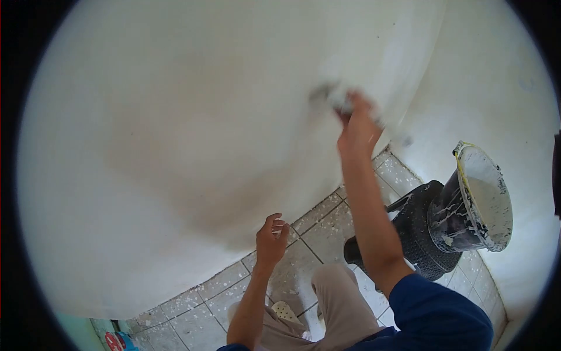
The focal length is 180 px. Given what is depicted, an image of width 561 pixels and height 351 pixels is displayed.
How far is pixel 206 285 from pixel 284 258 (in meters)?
0.430

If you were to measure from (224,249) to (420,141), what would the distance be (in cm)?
113.4

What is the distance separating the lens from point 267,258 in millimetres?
365

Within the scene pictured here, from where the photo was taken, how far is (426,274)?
39.6 cm

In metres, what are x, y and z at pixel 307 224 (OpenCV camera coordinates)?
(0.071, 0.256, 0.884)

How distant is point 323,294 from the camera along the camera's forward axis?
45.6 centimetres

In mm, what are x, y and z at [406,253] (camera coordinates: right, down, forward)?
(352, 248, 435)

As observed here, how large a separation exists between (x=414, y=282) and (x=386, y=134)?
1.108 metres

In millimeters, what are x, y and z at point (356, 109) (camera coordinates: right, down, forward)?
(97, -97, 249)

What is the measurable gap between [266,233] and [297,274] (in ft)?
1.575

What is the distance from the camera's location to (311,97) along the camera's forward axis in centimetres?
30.8

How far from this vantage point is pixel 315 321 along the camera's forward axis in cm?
60.3

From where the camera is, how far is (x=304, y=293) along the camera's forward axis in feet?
2.283

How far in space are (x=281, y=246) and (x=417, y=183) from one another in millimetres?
1097

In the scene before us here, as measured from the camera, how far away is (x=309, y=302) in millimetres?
667

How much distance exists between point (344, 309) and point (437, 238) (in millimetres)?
326

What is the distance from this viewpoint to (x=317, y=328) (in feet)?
1.868

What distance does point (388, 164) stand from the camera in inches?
42.77
